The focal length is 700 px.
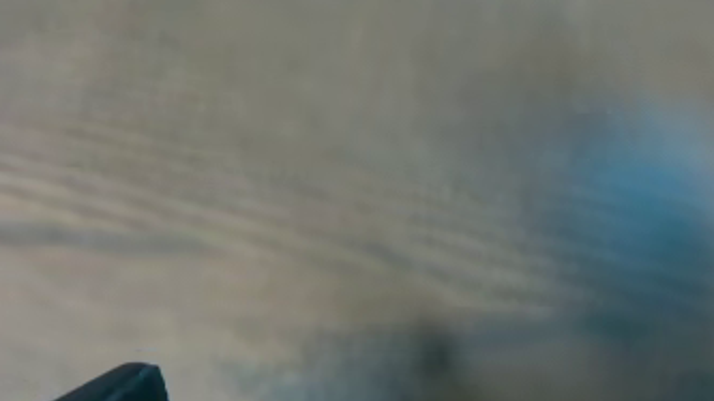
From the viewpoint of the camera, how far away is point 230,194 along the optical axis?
252mm

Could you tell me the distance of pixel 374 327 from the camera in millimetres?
225

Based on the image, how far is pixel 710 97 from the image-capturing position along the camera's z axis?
247 millimetres

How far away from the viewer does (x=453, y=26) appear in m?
0.275

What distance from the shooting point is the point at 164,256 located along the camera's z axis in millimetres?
245

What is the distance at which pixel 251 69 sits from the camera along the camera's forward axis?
0.903ft

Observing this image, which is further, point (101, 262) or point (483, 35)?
point (483, 35)

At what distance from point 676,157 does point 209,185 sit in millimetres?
167

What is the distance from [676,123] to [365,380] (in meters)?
0.145

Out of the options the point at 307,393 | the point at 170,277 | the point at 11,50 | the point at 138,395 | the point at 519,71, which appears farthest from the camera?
the point at 11,50

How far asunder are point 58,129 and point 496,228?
0.162m

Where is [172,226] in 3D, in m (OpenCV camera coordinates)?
(-0.060, 0.008, 0.250)

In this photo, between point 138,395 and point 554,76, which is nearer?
point 138,395

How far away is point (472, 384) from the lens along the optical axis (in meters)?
0.213

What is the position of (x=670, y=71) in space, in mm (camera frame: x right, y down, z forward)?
(122, -50, 254)

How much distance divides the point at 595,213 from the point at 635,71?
65 millimetres

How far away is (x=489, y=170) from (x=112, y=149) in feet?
0.442

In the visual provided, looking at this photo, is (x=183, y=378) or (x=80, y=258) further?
(x=80, y=258)

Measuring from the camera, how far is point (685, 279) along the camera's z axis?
218mm

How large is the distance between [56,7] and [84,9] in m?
0.011

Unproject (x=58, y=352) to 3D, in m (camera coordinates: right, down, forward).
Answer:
(-0.089, 0.046, 0.235)

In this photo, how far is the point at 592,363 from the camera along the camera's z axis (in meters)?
0.211

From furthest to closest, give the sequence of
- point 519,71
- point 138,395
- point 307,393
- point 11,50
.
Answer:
point 11,50, point 519,71, point 307,393, point 138,395
